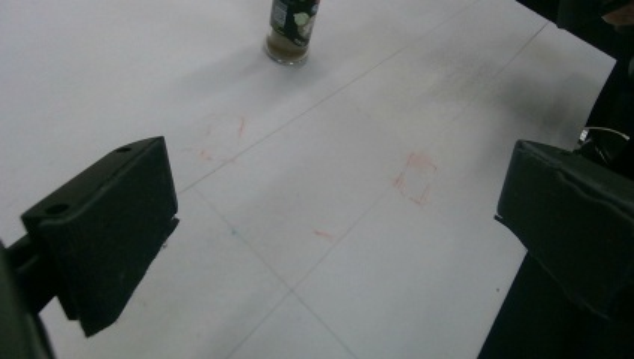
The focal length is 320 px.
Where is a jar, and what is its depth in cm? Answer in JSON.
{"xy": [293, 29], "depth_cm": 26.0}
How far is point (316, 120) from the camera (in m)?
0.264
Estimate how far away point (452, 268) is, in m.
0.223
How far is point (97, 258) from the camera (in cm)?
6.0
